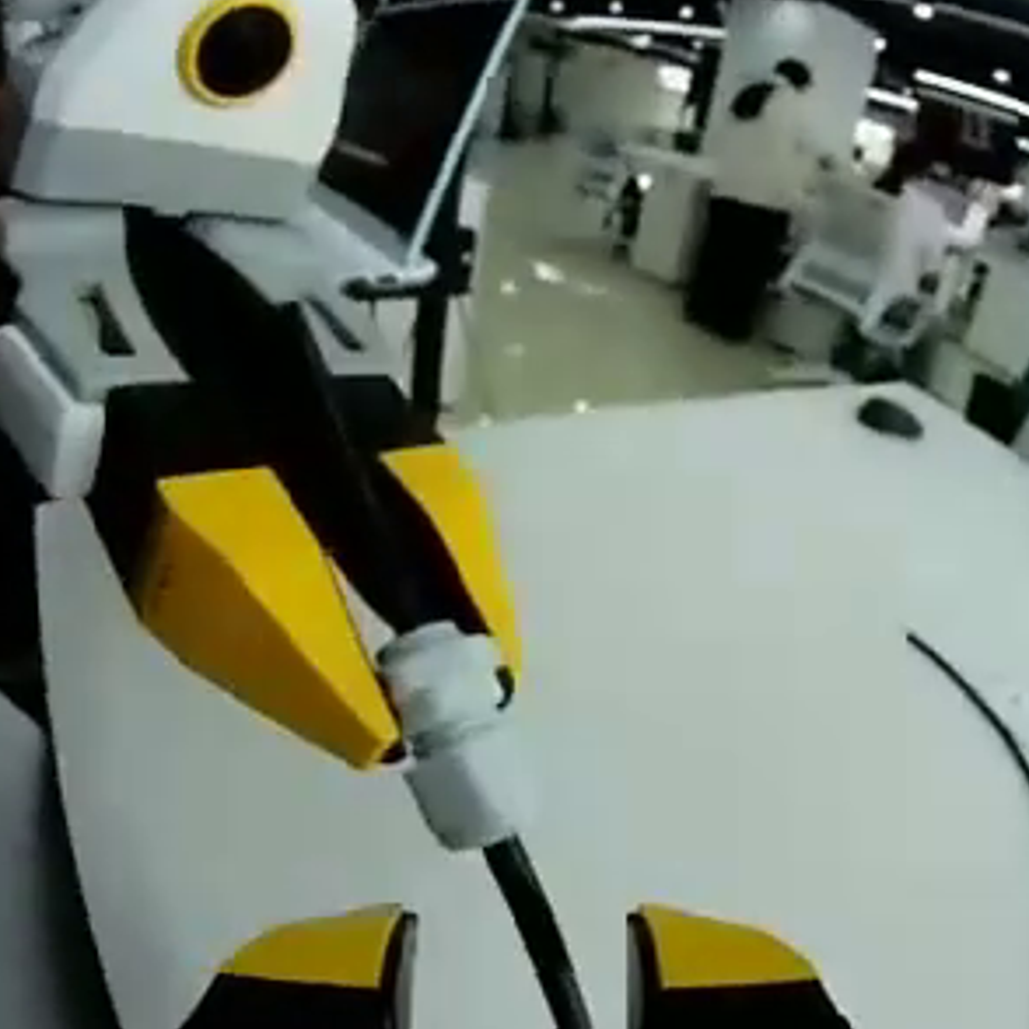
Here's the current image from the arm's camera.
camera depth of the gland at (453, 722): 10 centimetres
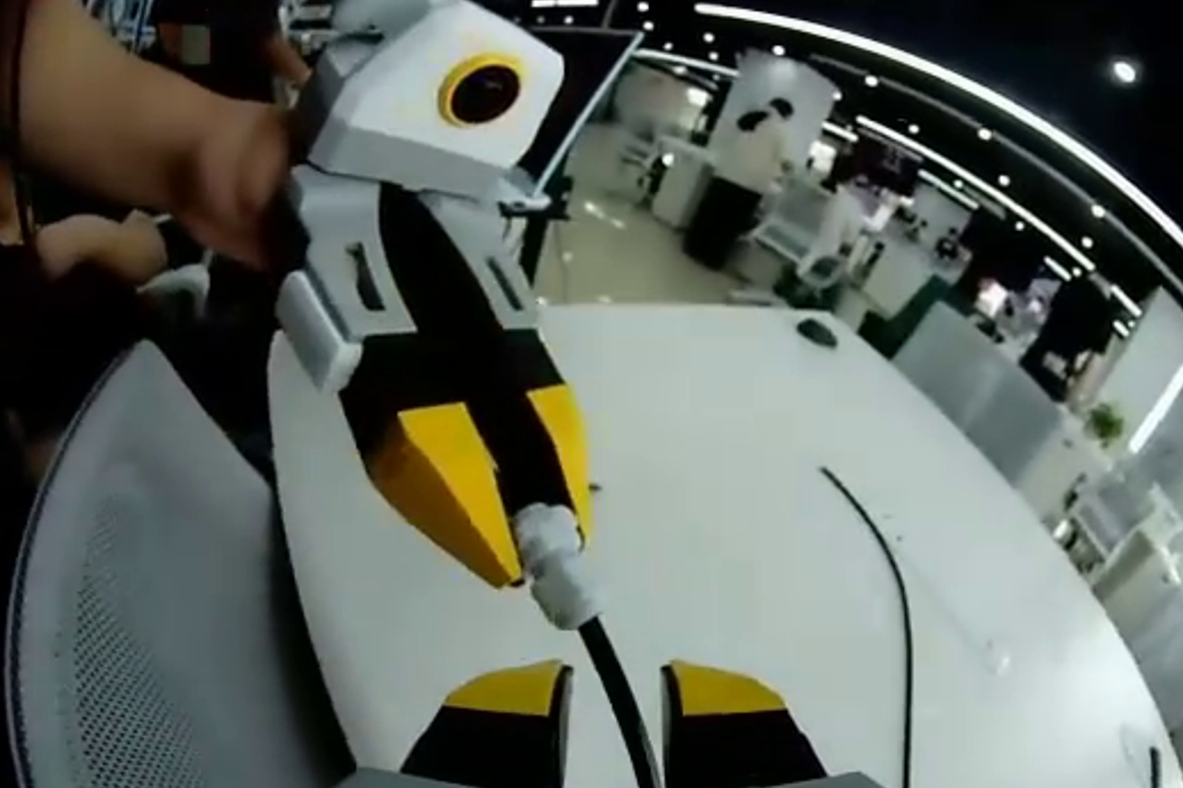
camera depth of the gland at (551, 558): 12 centimetres
